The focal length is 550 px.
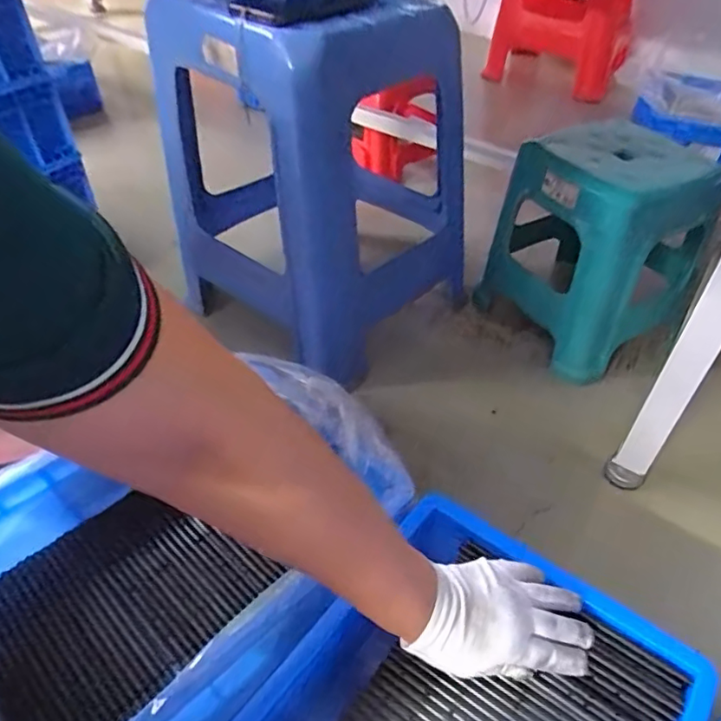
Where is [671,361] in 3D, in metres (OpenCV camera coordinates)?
(0.333, 0.001, 0.552)

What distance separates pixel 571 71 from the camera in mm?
1653

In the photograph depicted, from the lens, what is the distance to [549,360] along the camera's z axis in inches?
33.05

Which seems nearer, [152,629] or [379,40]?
[152,629]

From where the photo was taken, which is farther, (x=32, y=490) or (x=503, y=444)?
(x=503, y=444)

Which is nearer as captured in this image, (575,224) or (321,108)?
(321,108)

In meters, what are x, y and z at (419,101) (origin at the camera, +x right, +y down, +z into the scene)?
(0.149, -0.593, 1.346)

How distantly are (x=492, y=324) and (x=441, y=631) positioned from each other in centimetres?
64.4

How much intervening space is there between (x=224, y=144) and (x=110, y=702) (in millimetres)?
1098

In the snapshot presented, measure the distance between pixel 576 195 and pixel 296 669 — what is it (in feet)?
2.155

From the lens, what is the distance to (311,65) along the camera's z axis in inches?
23.86

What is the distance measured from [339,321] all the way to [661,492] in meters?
0.483

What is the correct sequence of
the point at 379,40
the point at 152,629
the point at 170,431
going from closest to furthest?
the point at 170,431 → the point at 152,629 → the point at 379,40

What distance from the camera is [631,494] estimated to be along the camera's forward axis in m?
0.675

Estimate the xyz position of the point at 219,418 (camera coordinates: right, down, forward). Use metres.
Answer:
(-0.065, 0.030, 0.277)

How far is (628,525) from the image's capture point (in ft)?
2.170

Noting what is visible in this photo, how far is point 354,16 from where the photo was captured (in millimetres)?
640

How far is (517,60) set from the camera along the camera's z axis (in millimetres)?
1843

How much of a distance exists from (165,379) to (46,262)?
63 millimetres

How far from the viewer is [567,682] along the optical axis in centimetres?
42.1

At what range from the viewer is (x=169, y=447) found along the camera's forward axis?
276mm

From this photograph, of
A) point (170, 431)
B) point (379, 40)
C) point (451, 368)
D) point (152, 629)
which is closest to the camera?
point (170, 431)

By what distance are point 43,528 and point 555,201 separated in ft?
2.424
